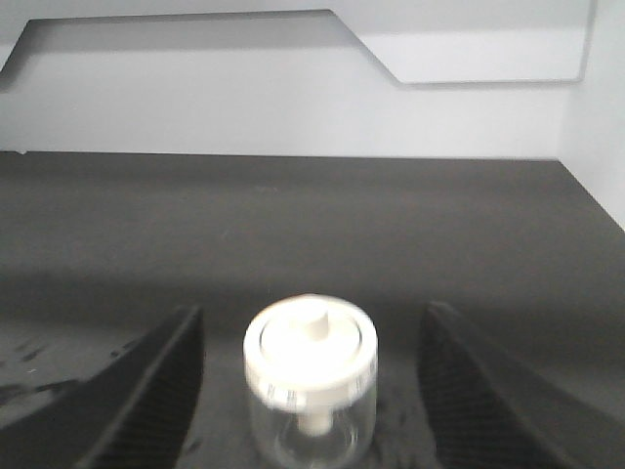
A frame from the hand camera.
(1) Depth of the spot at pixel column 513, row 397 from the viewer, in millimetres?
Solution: Around 77 mm.
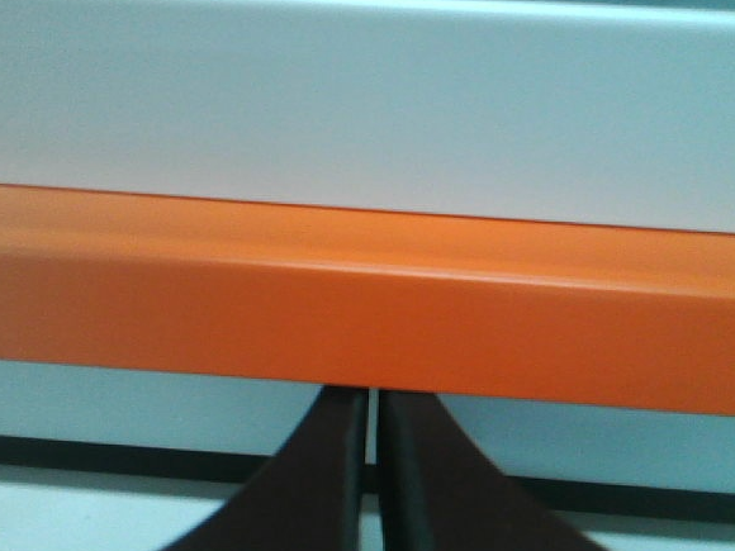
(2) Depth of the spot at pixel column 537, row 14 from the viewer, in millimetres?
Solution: Around 97 mm.
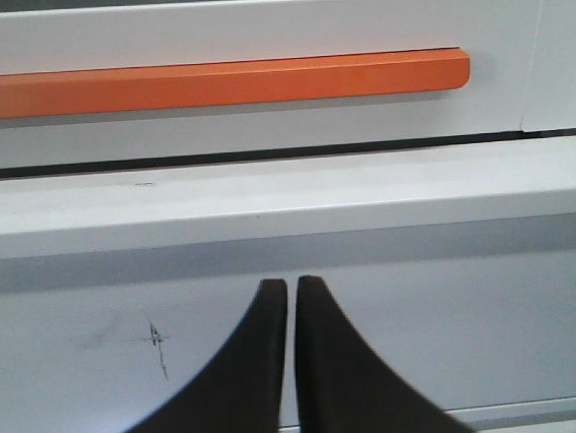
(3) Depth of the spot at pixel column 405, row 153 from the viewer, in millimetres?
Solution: Around 365 mm.
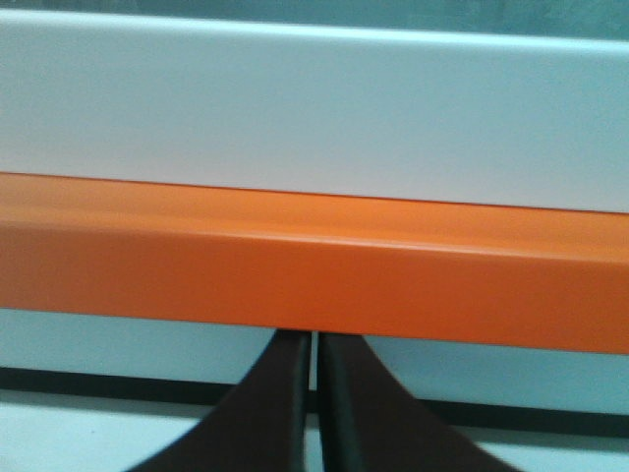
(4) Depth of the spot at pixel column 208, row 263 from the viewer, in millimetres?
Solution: Around 100 mm.
